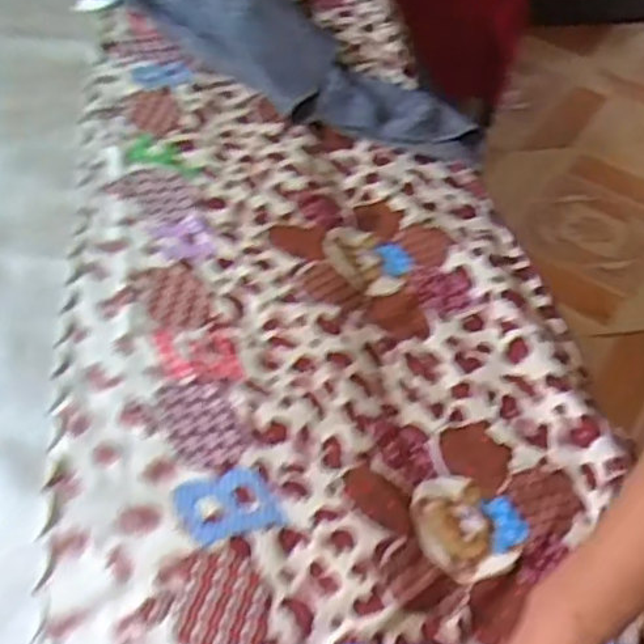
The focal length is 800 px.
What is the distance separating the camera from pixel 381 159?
2.989ft

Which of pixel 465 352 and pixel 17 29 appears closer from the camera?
pixel 465 352

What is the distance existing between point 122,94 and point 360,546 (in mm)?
595

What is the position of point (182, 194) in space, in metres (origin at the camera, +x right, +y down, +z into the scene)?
(-0.145, -0.133, 0.828)

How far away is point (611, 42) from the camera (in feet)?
7.732

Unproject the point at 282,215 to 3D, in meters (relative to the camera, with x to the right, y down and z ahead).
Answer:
(-0.041, -0.110, 0.822)

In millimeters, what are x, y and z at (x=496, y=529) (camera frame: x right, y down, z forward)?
(139, 164, 647)

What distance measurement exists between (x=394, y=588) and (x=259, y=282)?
309 mm

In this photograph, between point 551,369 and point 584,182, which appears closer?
point 551,369

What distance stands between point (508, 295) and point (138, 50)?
0.560 meters

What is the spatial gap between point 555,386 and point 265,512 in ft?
0.923

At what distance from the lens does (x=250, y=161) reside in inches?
34.59

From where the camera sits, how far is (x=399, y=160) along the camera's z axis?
91.1 centimetres

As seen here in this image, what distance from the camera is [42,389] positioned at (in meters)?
0.657

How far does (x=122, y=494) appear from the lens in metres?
0.607

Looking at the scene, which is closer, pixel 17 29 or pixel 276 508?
pixel 276 508

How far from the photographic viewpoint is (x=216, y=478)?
626 millimetres

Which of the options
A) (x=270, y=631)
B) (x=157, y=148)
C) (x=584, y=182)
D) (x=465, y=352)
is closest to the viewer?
(x=270, y=631)

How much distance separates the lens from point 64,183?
2.708ft

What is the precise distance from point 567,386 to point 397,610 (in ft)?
0.841

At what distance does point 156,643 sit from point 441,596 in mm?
214

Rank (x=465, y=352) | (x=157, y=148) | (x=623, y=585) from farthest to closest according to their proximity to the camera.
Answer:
(x=157, y=148) → (x=465, y=352) → (x=623, y=585)

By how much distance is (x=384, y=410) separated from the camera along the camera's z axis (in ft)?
2.261
